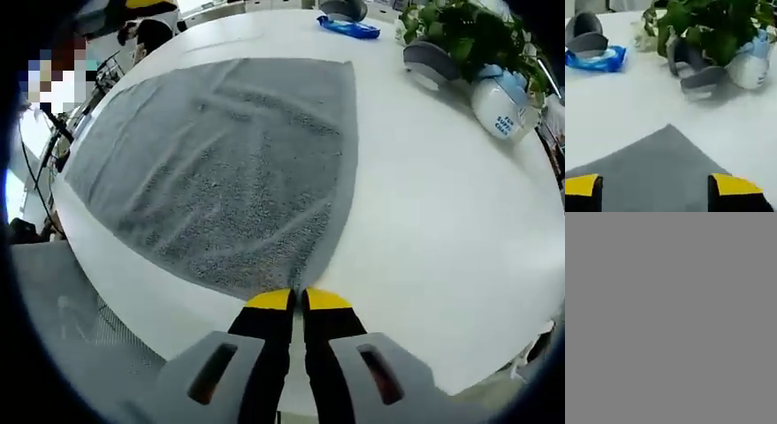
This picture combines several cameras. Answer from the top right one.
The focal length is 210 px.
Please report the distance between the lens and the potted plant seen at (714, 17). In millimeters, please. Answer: about 445 millimeters
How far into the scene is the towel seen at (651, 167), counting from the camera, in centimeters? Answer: about 30.6 centimeters
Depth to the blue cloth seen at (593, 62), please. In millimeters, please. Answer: about 480 millimeters
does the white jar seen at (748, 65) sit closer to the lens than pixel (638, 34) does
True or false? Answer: true
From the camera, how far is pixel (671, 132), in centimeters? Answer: about 37.3 centimeters
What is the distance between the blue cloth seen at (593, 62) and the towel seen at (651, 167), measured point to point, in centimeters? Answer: about 31.1 centimeters
